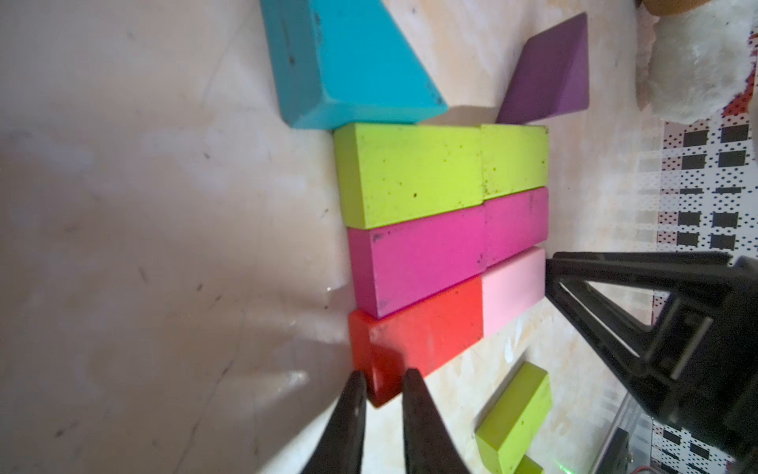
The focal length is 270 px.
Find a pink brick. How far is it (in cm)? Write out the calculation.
Position in the image: (517, 213)
Endpoints: (509, 195), (522, 251)
Size in pixels = √((522 − 509)² + (251 − 195)²) = 57 px
Actual size ≈ 3.0 cm
Depth = focal length × actual size ÷ size in pixels = 270 × 3.0 ÷ 57 = 14.2 cm
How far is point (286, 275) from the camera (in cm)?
8.3
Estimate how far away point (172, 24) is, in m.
0.061
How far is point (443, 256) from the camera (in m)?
0.102
